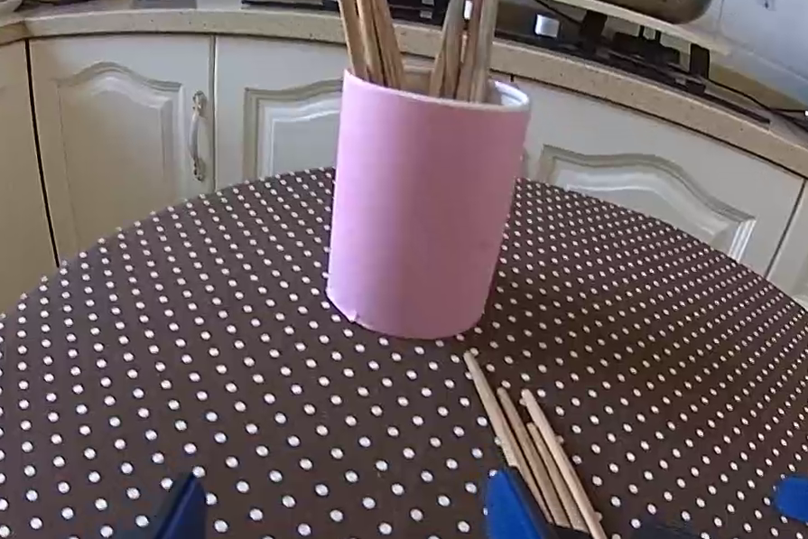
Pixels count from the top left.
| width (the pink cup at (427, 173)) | 7.7cm |
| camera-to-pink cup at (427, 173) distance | 20.8cm |
